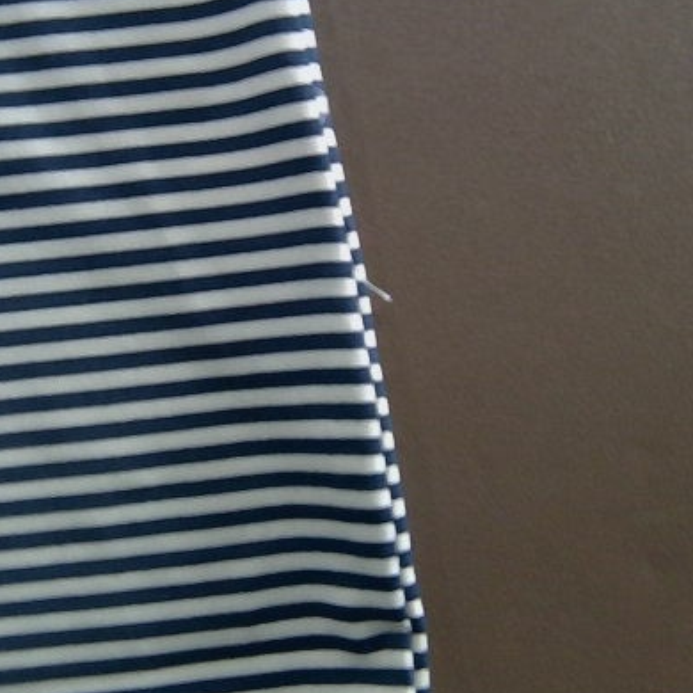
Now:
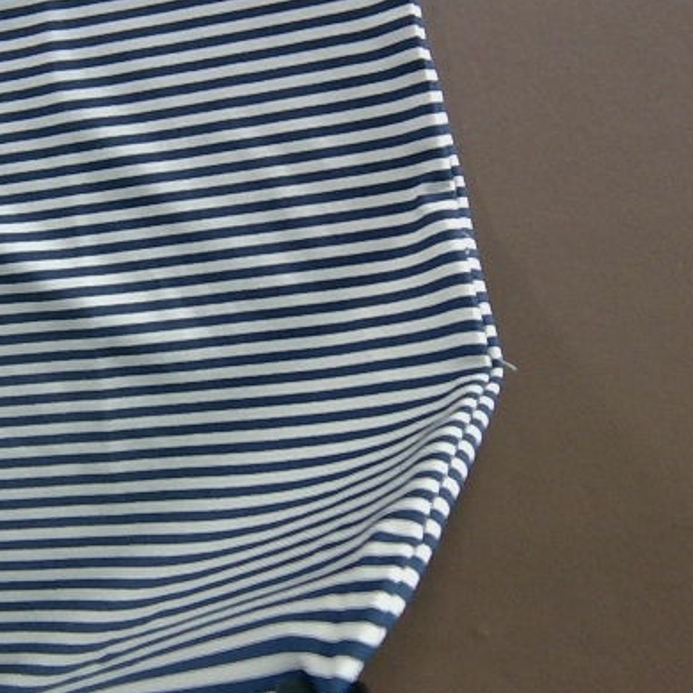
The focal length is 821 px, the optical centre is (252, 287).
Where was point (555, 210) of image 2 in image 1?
[445, 71]
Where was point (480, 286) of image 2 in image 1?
[340, 178]
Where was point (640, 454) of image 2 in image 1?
[557, 420]
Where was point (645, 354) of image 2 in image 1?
[565, 279]
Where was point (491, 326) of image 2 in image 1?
[354, 236]
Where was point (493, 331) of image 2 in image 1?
[357, 244]
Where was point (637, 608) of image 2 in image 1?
[549, 641]
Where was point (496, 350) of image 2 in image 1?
[361, 273]
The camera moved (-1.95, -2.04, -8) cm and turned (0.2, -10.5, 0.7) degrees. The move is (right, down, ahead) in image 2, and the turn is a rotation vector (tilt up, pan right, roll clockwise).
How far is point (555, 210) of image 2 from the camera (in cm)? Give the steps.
In image 1: (445, 71)
Lens distortion: small
Without the rotation = (445, 71) rotated by (-0.2, 10.5, -0.7) degrees = (610, 57)
Parallax in y = 57 − 210 = -153 px
Pixels from centre = 57 − 287 = -230 px
Depth = (focal length × move down − pixels from centre × move ahead) / parallax = (821 × (-2.04) − (-230) × (-8)) / (-153) = (-1674.84 − 1840) / (-153) = -3514.84 / (-153) = 23.0 cm
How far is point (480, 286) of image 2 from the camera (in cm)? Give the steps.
In image 1: (340, 178)
Lens distortion: small
Without the rotation = (340, 178) rotated by (-0.2, 10.5, -0.7) degrees = (496, 175)
Parallax in y = 175 − 286 = -111 px
Pixels from centre = 175 − 287 = -112 px
Depth = (focal length × move down − pixels from centre × move ahead) / parallax = (821 × (-2.04) − (-112) × (-8)) / (-111) = (-1674.84 − 896) / (-111) = -2570.84 / (-111) = 23.2 cm
